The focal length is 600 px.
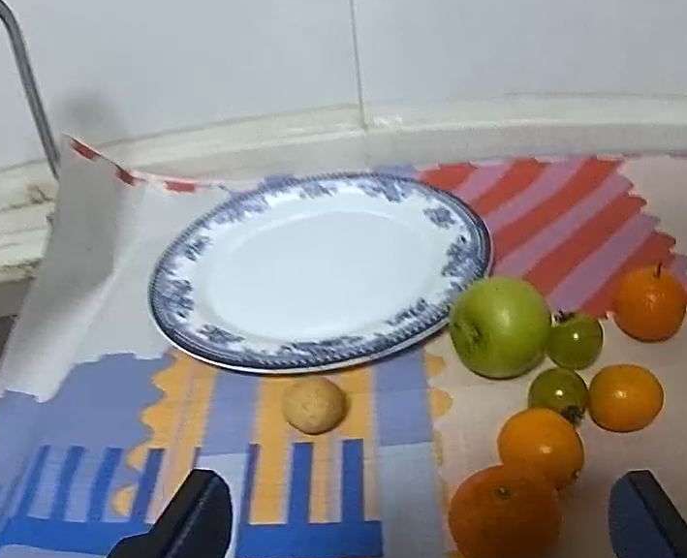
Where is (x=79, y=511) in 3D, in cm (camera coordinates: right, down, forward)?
(-12.9, 10.8, 25.0)

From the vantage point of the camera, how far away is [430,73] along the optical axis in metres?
0.44

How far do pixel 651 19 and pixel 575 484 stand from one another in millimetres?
372

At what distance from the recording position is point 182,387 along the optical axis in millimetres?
313

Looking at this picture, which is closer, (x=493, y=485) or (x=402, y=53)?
(x=493, y=485)

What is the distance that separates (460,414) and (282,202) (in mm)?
241

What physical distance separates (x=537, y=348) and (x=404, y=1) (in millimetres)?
284

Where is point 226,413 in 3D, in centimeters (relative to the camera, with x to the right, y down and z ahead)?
(-6.0, 6.7, 29.3)

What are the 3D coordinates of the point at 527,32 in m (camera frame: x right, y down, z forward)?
(0.136, -0.193, 0.416)

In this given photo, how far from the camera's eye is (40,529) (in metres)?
0.24

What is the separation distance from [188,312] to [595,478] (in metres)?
0.24

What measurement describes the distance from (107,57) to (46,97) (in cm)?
7.2

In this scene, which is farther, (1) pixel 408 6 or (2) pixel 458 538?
(1) pixel 408 6

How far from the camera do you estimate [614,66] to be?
1.394 ft

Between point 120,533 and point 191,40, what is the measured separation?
14.08 inches

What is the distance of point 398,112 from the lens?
463mm

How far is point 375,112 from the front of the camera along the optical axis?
1.526 feet

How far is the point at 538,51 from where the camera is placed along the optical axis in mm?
425

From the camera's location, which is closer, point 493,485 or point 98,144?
point 493,485

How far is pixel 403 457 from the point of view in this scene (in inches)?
10.08

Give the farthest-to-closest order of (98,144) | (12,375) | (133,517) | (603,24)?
(98,144), (603,24), (12,375), (133,517)

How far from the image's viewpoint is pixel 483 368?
0.903 ft

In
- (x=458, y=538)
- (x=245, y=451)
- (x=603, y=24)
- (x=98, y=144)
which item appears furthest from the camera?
(x=98, y=144)
